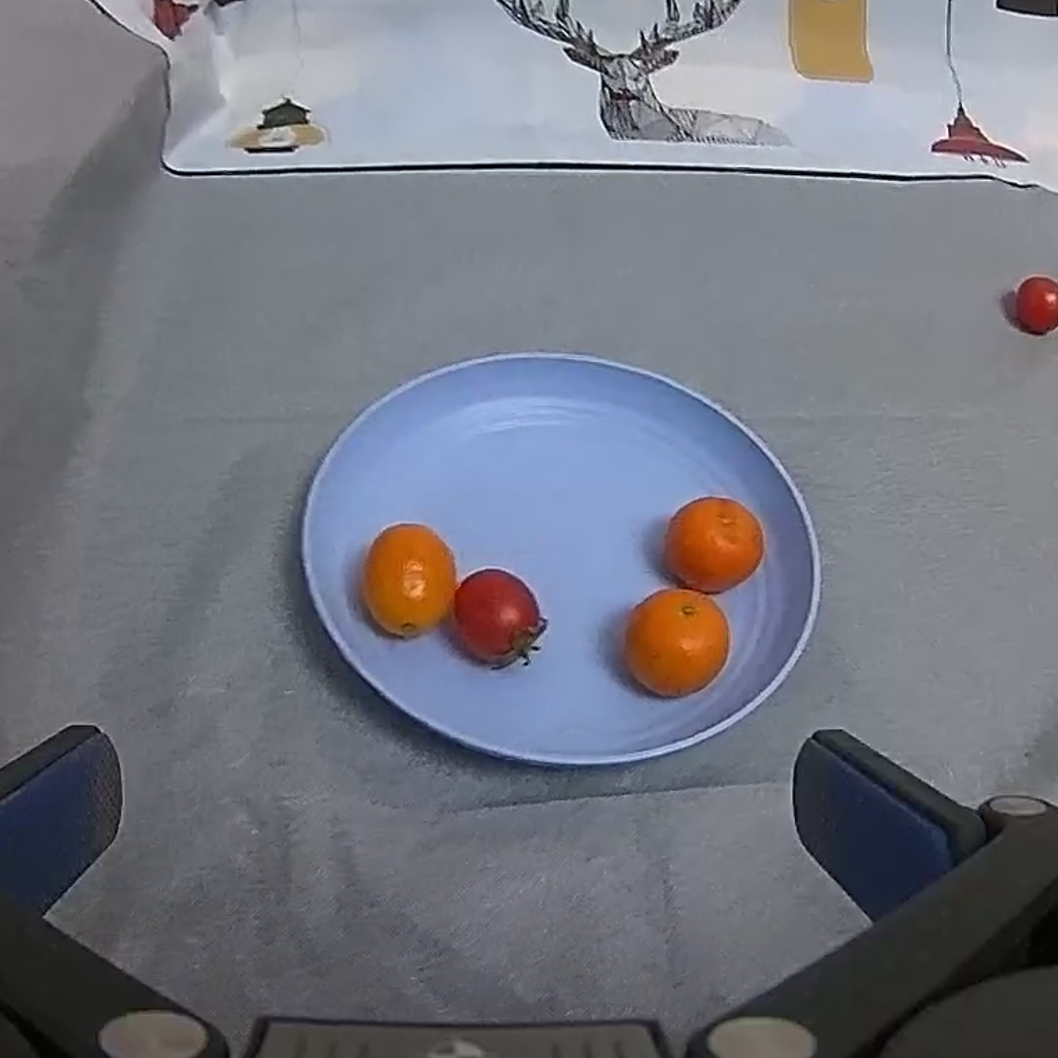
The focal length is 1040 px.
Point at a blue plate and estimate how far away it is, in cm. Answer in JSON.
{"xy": [565, 422], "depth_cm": 44.3}
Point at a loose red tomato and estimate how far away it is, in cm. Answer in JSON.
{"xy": [1039, 304], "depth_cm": 50.2}
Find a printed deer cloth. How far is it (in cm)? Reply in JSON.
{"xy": [774, 18], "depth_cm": 65.8}
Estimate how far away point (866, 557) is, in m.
0.411
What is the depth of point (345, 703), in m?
0.355
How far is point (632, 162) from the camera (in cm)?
59.8
